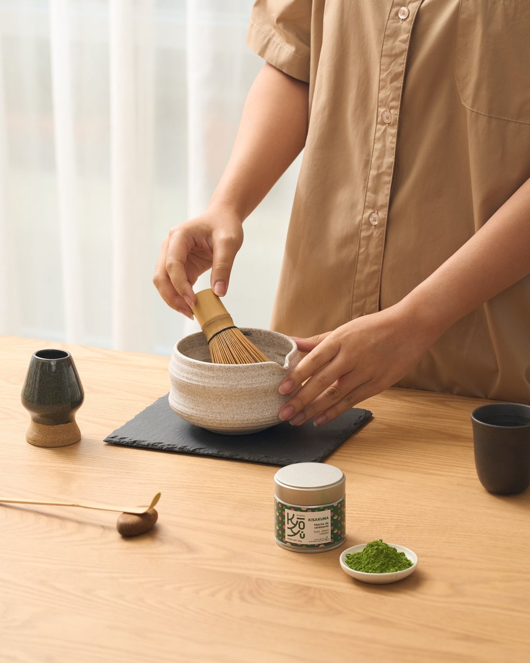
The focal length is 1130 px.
| the matcha tin @ column 309, row 507 distance from lens | 92.8cm |
| farther from camera (the bamboo whisk @ column 224, row 333 vs the small white dish @ column 378, row 576) | the bamboo whisk |
| range to the ceramic matcha bowl @ column 231, row 384 | 107.7cm |
| camera-to-spot at column 107, row 405 distance | 122.7cm |
| distance from camera to the spot at column 109, row 410 | 121.3cm |
